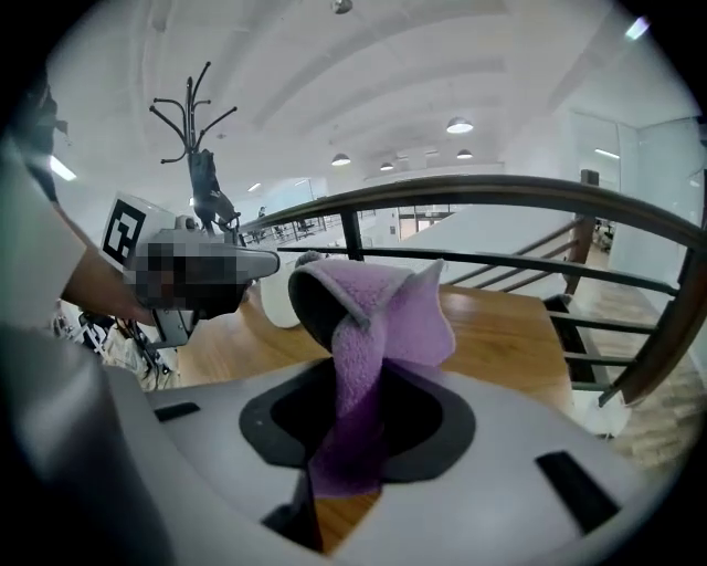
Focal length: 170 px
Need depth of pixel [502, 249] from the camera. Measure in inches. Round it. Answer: Estimated at 57in.
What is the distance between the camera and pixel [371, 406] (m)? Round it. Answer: The camera is 0.09m from pixel [371, 406].
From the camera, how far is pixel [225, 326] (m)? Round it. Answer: It's about 0.42m away.
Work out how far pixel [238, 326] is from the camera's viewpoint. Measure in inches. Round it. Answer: Its depth is about 16in.
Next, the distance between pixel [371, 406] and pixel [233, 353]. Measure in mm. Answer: My estimate is 389mm.
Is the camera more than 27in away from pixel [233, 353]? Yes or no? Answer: no
